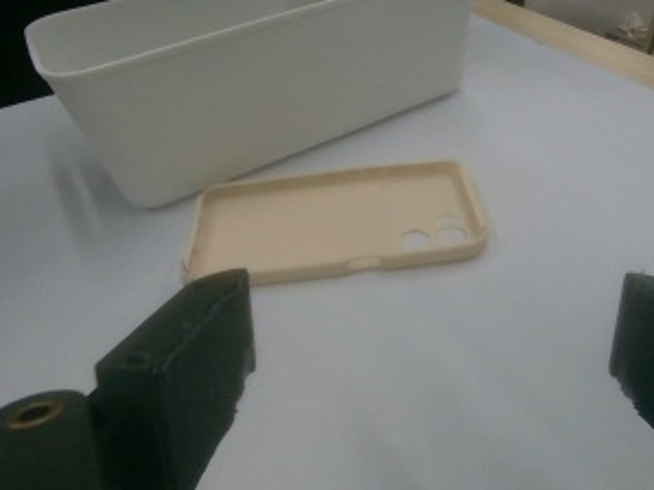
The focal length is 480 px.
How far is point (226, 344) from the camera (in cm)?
8.2
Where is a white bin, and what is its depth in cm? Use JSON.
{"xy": [204, 86], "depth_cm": 26.5}
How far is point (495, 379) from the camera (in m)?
0.211
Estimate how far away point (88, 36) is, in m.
0.297
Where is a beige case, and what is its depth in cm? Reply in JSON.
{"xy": [322, 224], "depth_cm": 28.4}
